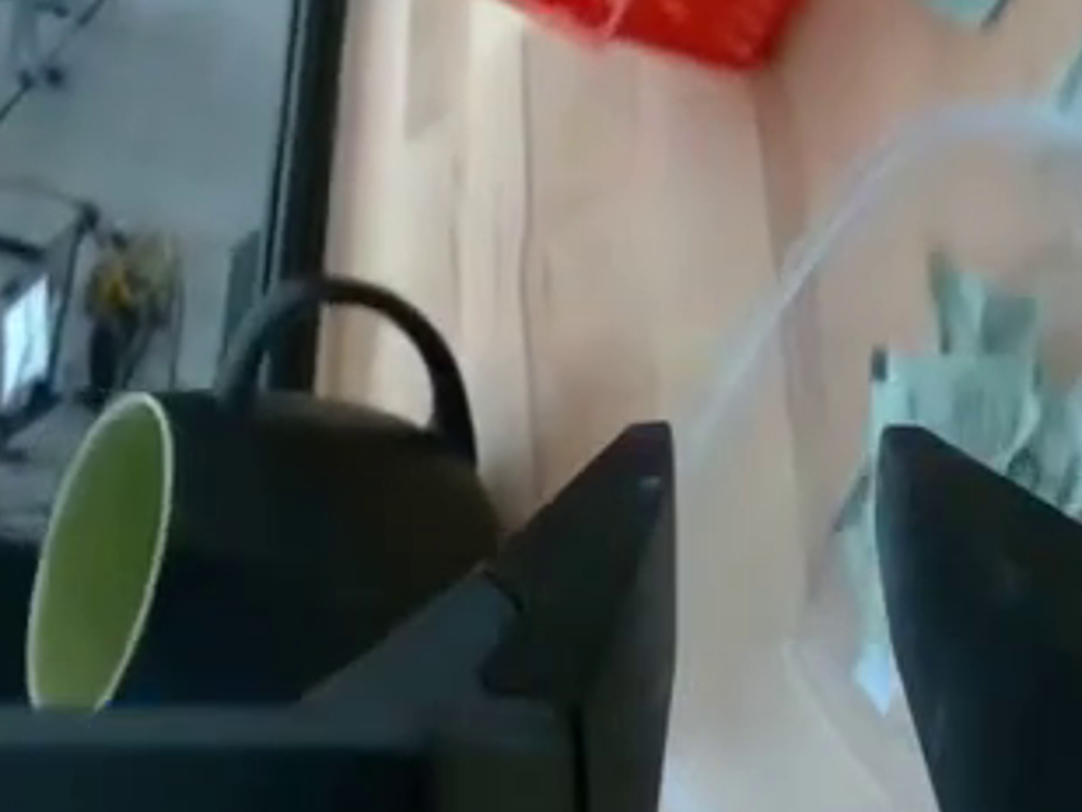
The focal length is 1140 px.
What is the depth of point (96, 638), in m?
0.297
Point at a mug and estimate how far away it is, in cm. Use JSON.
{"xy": [271, 516], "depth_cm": 27.0}
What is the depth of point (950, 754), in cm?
8.6
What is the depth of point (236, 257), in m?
2.549
